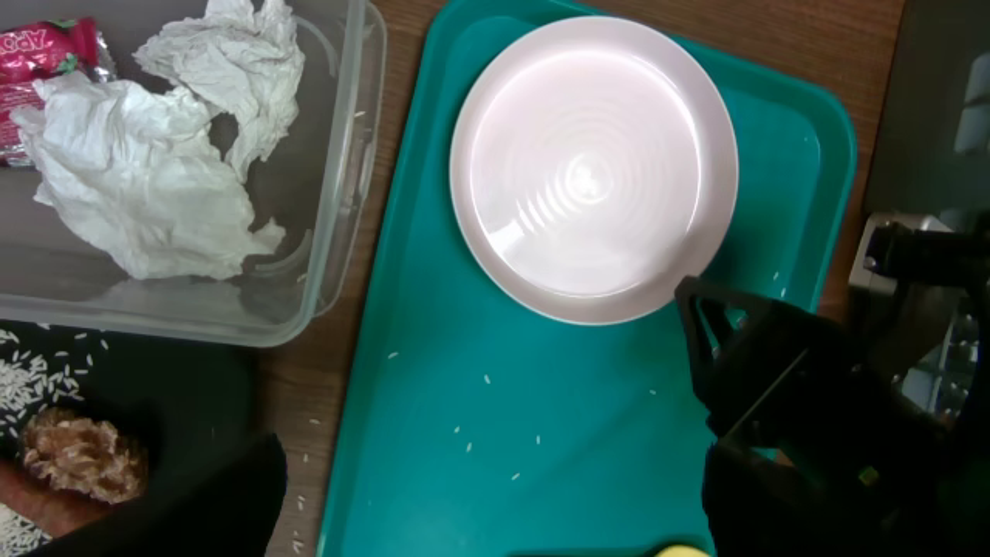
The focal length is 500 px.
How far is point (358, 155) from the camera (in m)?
0.295
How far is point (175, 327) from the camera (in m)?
0.201
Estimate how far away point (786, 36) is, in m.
0.346
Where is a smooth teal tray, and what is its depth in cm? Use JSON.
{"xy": [427, 497], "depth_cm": 33.0}
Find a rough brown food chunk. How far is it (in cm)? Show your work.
Position in the image: (81, 457)
Opposite edges: (76, 491), (95, 422)
Apparent size = √((95 - 76)² + (491 - 422)²) = 72 px
Actual size ≈ 3.8 cm
Depth = focal length · actual size / apparent size = 500 · 3.8 / 72 = 26.4 cm
